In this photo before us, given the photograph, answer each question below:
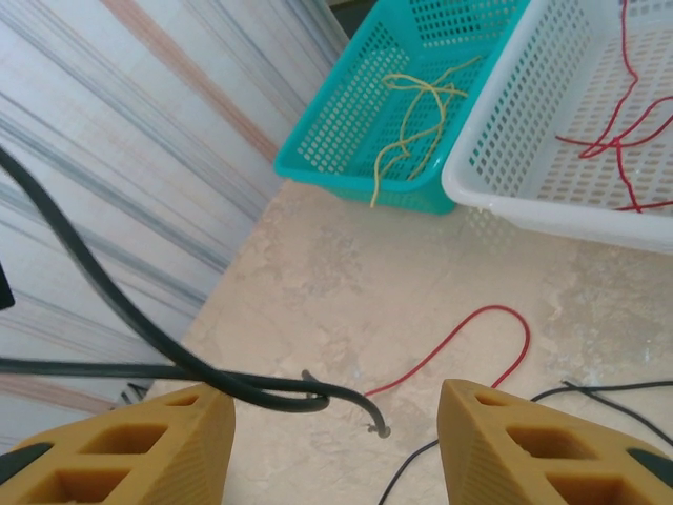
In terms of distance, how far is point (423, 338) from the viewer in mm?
427

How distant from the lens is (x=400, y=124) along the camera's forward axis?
24.42 inches

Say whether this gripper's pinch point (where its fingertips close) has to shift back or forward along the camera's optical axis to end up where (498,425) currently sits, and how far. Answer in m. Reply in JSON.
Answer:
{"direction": "back", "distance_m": 0.023}

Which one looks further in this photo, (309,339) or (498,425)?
(309,339)

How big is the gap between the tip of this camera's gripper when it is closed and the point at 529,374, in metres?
0.317

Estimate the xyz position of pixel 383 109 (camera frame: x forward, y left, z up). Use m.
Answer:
(0.647, -0.077, 0.219)

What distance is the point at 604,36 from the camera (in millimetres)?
471

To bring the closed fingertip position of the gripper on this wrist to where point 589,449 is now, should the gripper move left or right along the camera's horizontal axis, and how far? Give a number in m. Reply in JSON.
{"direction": "right", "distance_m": 0.039}

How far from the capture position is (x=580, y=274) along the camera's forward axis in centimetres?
37.0

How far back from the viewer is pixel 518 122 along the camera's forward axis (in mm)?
421

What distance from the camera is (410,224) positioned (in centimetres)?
51.4

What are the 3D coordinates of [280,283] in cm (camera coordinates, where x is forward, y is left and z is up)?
(60.0, 7.8, -4.8)

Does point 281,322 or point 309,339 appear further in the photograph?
point 281,322

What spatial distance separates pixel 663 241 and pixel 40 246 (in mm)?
691

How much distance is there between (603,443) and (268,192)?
76.5 centimetres

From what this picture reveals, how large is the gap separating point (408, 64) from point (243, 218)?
15.41 inches

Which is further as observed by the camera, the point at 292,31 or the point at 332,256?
the point at 292,31

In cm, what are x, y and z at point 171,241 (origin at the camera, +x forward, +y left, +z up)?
(69.4, 27.2, 1.4)

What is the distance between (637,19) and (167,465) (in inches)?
23.81

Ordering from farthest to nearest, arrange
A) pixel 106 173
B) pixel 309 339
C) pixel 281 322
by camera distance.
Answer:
pixel 106 173 > pixel 281 322 > pixel 309 339

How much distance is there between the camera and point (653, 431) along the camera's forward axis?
0.951 feet

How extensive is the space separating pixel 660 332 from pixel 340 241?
36.0 cm

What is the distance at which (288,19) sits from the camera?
736 millimetres

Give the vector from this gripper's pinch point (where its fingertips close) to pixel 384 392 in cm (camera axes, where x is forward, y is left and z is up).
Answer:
(32.8, -5.1, -11.2)

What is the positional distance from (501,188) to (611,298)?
139 mm

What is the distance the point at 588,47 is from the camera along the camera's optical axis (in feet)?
1.538

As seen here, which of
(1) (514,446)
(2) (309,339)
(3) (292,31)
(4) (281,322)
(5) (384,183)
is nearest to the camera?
(1) (514,446)
